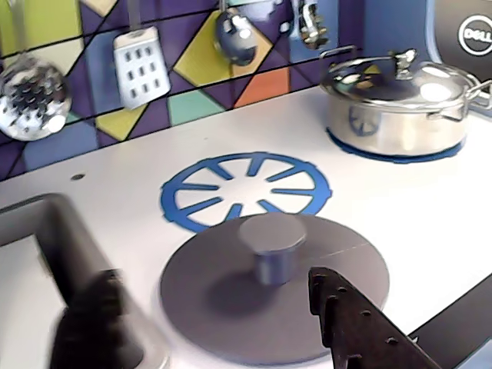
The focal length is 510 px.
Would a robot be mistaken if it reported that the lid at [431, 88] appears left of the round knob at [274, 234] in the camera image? yes
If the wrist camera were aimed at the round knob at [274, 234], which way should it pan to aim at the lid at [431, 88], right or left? right
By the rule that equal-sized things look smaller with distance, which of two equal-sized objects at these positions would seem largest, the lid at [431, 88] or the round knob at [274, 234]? the round knob
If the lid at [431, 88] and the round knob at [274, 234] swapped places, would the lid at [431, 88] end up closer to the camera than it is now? yes
